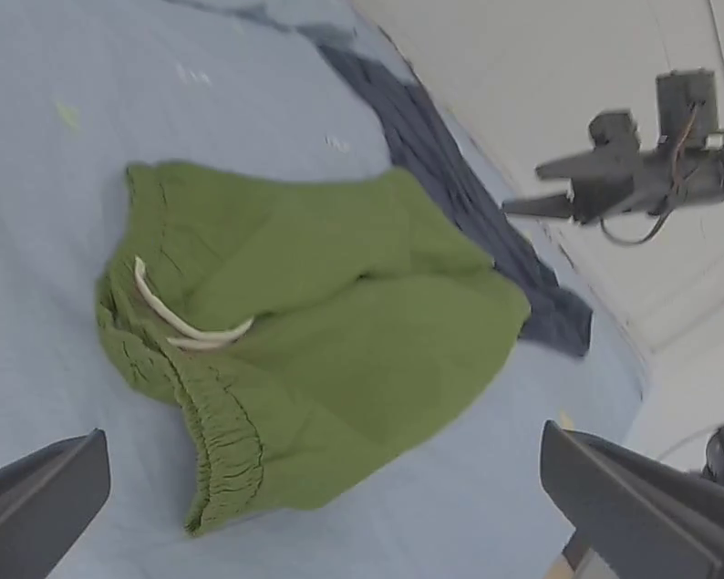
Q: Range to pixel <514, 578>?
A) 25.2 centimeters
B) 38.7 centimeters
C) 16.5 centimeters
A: B) 38.7 centimeters
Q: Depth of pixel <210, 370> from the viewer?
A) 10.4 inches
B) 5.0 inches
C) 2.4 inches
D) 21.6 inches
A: A) 10.4 inches
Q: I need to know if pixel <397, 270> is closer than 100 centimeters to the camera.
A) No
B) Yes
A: B) Yes
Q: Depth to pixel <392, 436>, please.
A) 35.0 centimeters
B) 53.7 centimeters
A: A) 35.0 centimeters
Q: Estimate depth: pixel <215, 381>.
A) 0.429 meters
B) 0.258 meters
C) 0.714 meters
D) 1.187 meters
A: B) 0.258 meters
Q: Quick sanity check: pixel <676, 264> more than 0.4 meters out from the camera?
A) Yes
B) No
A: A) Yes
